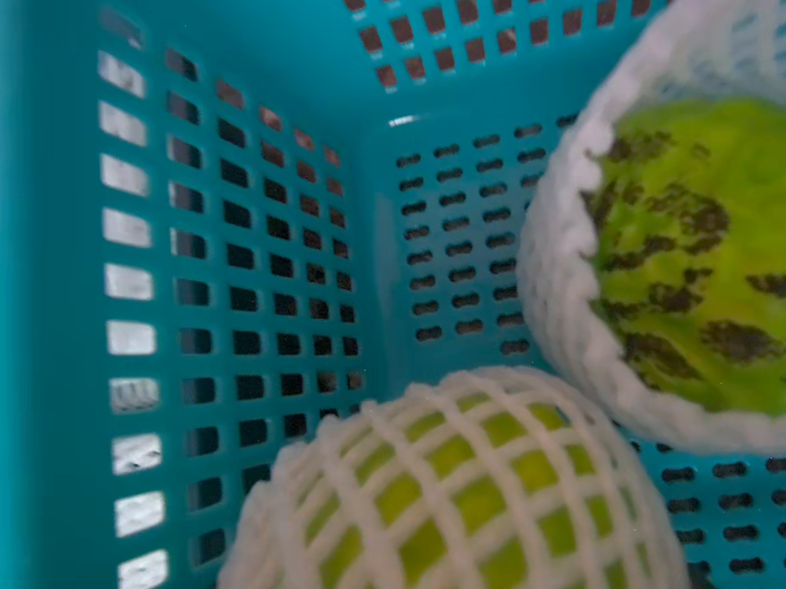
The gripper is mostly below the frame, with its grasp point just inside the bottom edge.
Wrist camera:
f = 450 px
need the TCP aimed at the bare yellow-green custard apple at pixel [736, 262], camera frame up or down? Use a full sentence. It has to go up to point at the bare yellow-green custard apple at pixel [736, 262].
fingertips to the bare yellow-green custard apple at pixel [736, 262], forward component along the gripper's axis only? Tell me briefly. I'd say 19 millimetres.
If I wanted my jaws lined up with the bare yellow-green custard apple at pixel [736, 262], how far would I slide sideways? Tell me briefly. I'd say 53 millimetres right.
